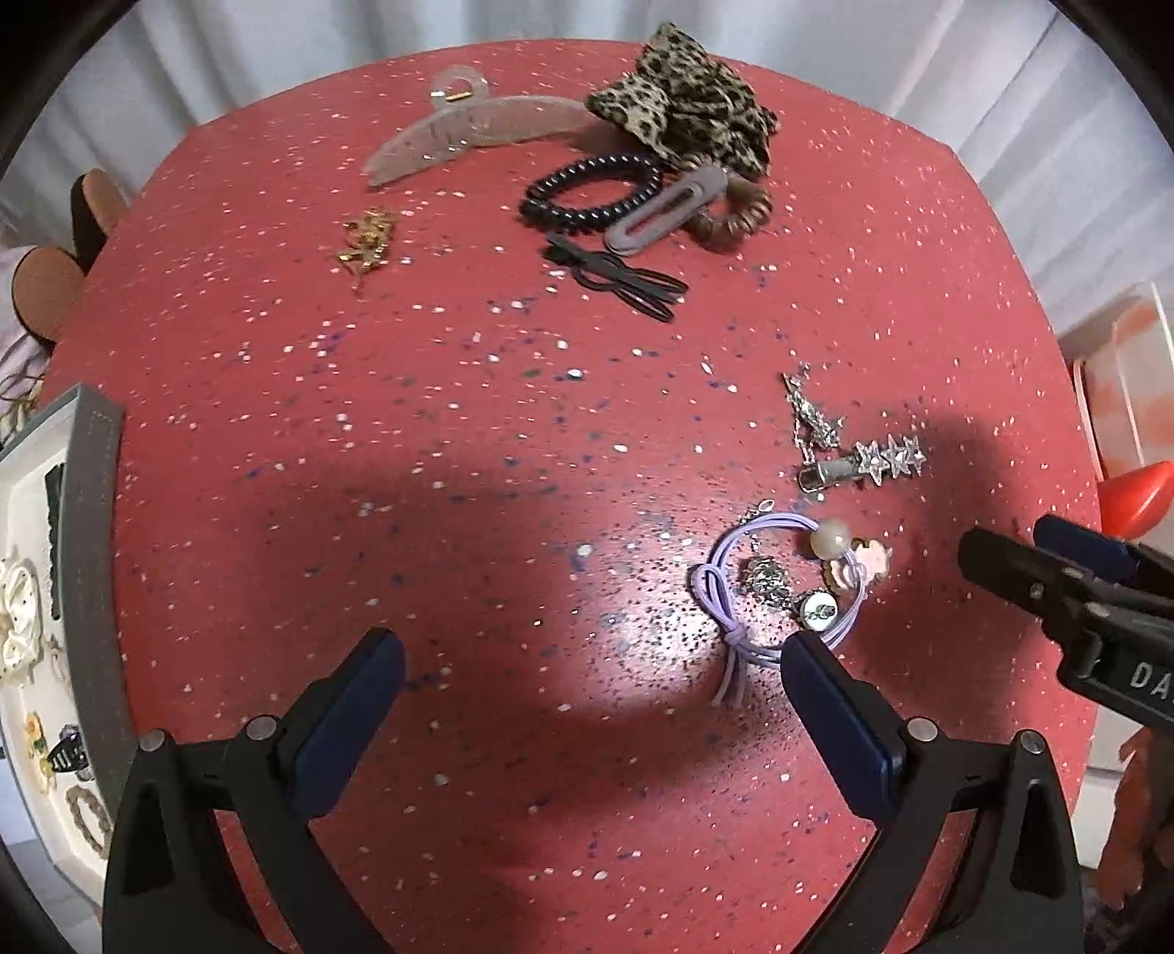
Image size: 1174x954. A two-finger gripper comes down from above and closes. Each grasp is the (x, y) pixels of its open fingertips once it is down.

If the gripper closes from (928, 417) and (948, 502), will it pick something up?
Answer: No

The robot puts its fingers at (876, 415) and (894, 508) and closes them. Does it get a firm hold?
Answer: Yes

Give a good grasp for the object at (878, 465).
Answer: [[856, 417], [886, 516]]

